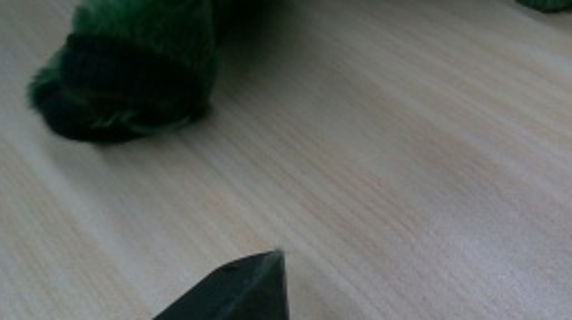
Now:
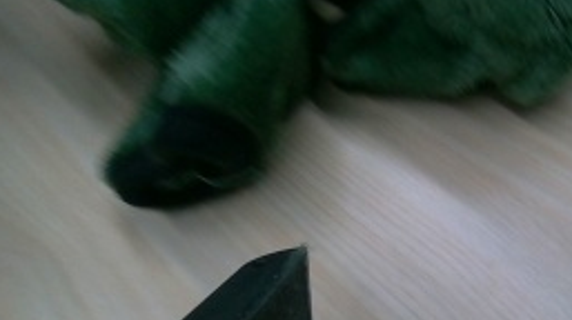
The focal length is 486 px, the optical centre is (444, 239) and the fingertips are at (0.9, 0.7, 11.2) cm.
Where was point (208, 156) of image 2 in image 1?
[130, 98]
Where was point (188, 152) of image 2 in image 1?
[104, 93]
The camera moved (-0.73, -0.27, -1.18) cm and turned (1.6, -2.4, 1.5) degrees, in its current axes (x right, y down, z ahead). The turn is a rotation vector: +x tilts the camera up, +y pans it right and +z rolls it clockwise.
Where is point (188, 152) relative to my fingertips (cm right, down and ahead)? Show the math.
Match in image 1: (104, 93)
Lens distortion: small
With the camera's turn undone = (104, 93) rotated by (-1.6, 2.4, -1.5) degrees = (133, 120)
Disparity in x = 133 - 188 = -55 px
Pixels from centre = 133 - 444 = -311 px
Depth = (focal length * move right - pixels from centre * move ahead) / disparity = (486 * (-0.73) - (-311) * (-1.18)) / (-55) = (-354.78 - 366.98) / (-55) = -721.76 / (-55) = 13.1 cm
Right of the camera = (x - centre x) * depth / focal length = (188 - 444) * 13.1 / 486 = -6.9 cm
Down from the camera = (y - centre y) * depth / focal length = (152 - 239) * 13.1 / 486 = -2.3 cm
Offset = (right, down, depth) - fingertips = (-6.9, -2.3, 13.1) - (0.9, 0.7, 11.2) = (-7.8, -3.0, 1.9) cm
Would closing now pinch that exact spot? no
